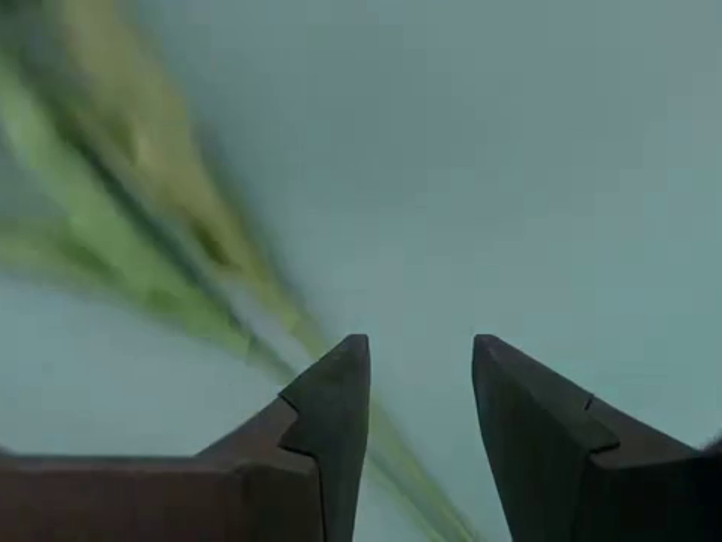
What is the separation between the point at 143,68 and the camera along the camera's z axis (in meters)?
0.14

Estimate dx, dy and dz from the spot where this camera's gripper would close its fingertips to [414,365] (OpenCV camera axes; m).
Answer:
(0.007, 0.017, 0.085)

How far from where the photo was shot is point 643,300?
19.4cm

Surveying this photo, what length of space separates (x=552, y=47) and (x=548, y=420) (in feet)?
0.42

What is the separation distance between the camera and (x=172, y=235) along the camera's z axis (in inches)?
6.26

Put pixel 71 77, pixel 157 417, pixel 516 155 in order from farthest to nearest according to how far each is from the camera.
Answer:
pixel 157 417, pixel 516 155, pixel 71 77

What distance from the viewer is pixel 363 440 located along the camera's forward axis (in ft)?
0.30

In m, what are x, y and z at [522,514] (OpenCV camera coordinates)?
(0.026, 0.040, 0.078)

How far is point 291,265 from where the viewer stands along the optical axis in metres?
0.17

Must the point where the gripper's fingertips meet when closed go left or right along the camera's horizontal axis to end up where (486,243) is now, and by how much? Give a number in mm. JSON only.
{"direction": "right", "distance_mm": 31}

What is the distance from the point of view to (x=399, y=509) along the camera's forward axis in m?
0.22

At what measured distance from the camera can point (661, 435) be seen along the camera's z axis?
0.06m

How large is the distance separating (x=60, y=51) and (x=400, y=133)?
0.324ft

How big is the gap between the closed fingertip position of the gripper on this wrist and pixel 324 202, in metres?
0.07

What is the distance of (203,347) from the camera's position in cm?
17.8

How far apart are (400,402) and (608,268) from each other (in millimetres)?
98

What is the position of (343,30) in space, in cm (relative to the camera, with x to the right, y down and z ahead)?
(-0.5, -7.0, 14.3)

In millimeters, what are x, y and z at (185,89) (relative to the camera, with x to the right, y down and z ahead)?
(-51, -53, 145)

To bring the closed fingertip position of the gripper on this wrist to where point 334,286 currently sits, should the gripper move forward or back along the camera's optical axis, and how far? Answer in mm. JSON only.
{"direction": "forward", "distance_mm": 67}

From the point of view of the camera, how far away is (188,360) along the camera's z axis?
17.9cm

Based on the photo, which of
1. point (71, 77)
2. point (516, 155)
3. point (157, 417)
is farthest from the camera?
point (157, 417)

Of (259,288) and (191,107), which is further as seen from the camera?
(259,288)

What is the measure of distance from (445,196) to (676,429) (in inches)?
6.80

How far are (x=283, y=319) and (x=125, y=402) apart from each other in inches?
2.64

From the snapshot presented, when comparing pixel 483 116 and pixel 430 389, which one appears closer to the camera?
pixel 483 116

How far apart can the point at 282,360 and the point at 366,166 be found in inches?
3.10

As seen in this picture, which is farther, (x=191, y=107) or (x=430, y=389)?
(x=430, y=389)
